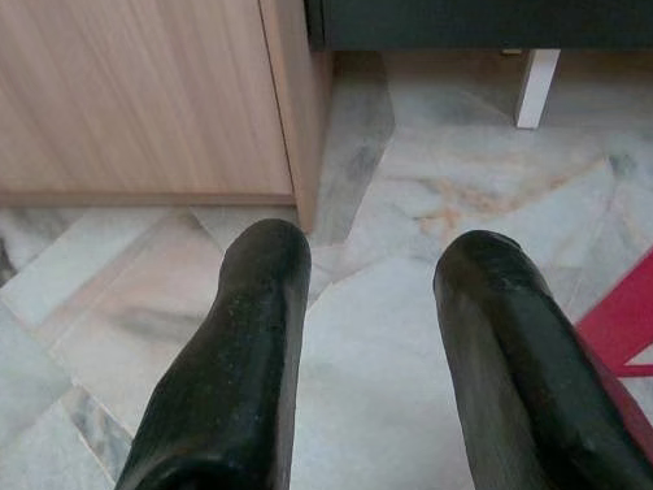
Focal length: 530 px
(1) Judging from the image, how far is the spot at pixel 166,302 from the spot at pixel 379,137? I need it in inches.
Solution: 19.3 in
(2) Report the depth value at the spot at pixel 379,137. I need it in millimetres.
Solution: 994 mm
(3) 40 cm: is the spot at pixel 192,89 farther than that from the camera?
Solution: yes
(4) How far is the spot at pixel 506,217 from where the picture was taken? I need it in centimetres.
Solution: 85.3 cm
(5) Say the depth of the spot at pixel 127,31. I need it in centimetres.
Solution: 59.8 cm
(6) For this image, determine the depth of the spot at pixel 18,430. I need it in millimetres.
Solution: 694 mm
